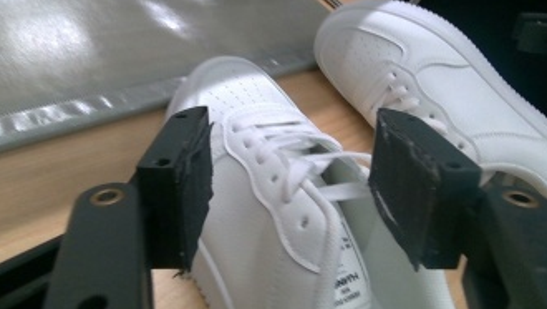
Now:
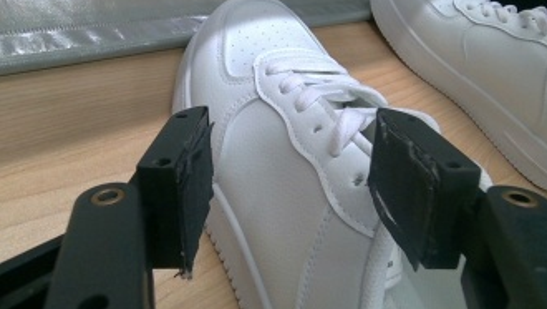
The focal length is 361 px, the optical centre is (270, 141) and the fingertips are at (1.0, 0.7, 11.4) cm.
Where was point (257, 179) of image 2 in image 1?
[228, 226]
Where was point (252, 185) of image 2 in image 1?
[225, 232]
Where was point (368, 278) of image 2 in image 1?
out of view
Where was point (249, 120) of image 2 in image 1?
[219, 174]
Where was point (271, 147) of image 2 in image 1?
[238, 197]
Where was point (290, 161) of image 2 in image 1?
[253, 209]
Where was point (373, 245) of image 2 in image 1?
[318, 278]
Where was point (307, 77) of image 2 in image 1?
[268, 130]
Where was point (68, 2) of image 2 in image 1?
[61, 79]
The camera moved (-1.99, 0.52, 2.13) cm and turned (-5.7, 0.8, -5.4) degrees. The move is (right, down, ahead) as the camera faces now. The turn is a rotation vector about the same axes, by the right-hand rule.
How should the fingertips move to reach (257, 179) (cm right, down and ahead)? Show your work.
In image 1: (228, 226)
Lens distortion: small
Without the rotation = (228, 226) rotated by (5.7, -0.8, 5.4) degrees = (218, 185)
Parallax in x = 218 - 257 = -39 px
Pixels from centre = 218 - 270 = -52 px
Depth = (focal length × move right - pixels from centre × move ahead) / parallax = (361 × (-1.99) - (-52) × 2.13) / (-39) = (-718.39 - (-110.76)) / (-39) = -607.63 / (-39) = 15.6 cm
Right of the camera = (x - centre x) × depth / focal length = (257 - 270) × 15.6 / 361 = -0.6 cm
Down from the camera = (y - centre y) × depth / focal length = (179 - 141) × 15.6 / 361 = 1.6 cm
From the fingertips = (right, down, depth) - fingertips = (-0.6, 1.6, 15.6) - (1.0, 0.7, 11.4) = (-1.6, 0.9, 4.2) cm
Is that point where the fingertips would close? no
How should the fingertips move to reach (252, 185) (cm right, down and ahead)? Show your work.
In image 1: (225, 232)
Lens distortion: small
Without the rotation = (225, 232) rotated by (5.7, -0.8, 5.4) degrees = (214, 190)
Parallax in x = 214 - 252 = -38 px
Pixels from centre = 214 - 270 = -56 px
Depth = (focal length × move right - pixels from centre × move ahead) / parallax = (361 × (-1.99) - (-56) × 2.13) / (-38) = (-718.39 - (-119.28)) / (-38) = -599.11 / (-38) = 15.8 cm
Right of the camera = (x - centre x) × depth / focal length = (252 - 270) × 15.8 / 361 = -0.8 cm
Down from the camera = (y - centre y) × depth / focal length = (185 - 141) × 15.8 / 361 = 1.9 cm
From the fingertips = (right, down, depth) - fingertips = (-0.8, 1.9, 15.8) - (1.0, 0.7, 11.4) = (-1.8, 1.2, 4.4) cm
Is that point where the fingertips would close? no
